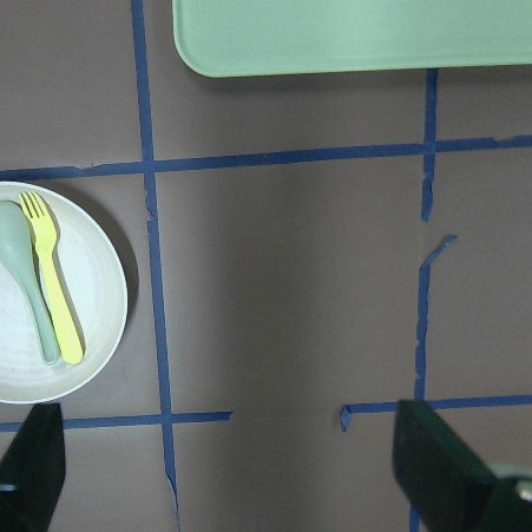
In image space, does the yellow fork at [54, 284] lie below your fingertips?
no
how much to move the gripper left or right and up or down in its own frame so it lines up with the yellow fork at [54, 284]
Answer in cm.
left: 13.8 cm; down: 3.3 cm
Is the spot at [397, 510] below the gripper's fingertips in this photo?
yes
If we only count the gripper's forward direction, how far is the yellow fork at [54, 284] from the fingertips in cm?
33.0 cm
